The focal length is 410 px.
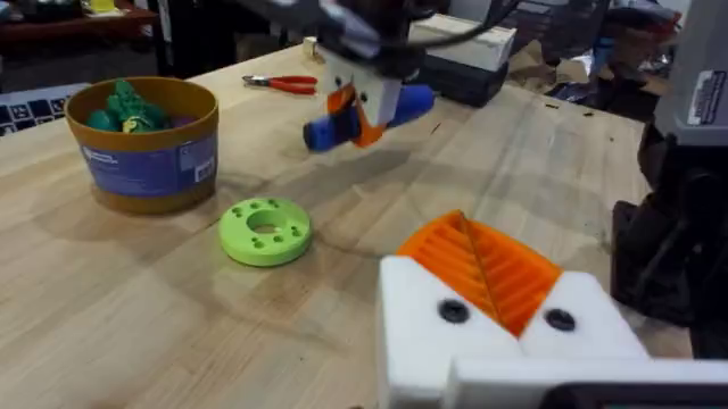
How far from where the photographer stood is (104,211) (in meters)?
0.421

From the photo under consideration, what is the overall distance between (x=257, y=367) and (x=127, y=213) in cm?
23.0

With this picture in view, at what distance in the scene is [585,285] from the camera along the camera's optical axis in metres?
0.127

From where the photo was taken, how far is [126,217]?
0.419 m

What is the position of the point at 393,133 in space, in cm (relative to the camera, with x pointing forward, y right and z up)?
(65.0, 5.1, 11.8)

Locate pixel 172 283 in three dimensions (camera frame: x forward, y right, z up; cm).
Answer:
(35.7, -16.2, -6.4)

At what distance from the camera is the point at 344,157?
1.874 ft

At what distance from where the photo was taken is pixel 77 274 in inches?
13.88

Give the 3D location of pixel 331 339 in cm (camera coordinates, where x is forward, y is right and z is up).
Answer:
(33.2, -2.3, -10.5)

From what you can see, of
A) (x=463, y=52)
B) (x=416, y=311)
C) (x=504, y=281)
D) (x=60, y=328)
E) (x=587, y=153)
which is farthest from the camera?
(x=463, y=52)

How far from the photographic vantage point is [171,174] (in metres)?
0.397

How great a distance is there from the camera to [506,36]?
0.802 m

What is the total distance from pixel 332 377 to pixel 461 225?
194 millimetres

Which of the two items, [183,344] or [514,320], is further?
[183,344]

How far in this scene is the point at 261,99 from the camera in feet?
2.287

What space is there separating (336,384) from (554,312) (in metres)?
0.221

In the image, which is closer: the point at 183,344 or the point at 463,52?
the point at 183,344

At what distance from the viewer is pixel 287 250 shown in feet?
1.250

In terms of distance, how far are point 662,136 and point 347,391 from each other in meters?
0.351

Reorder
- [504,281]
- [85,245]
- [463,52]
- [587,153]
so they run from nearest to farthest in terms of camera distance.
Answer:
[504,281] < [85,245] < [587,153] < [463,52]

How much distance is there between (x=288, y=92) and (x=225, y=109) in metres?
0.131

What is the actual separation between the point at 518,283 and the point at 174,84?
0.451 m

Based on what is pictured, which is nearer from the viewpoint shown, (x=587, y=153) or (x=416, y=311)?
(x=416, y=311)
